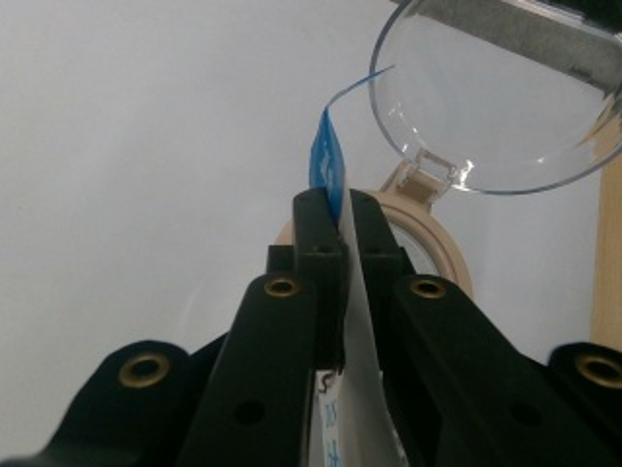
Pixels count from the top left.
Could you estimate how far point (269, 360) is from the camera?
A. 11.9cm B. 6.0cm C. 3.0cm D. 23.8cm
B
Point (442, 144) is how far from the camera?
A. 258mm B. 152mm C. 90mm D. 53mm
B
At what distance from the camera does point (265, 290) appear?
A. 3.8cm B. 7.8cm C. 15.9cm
B
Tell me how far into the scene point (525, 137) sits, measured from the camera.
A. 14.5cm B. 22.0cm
A
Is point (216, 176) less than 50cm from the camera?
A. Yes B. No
A
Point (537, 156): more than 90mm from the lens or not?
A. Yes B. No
A
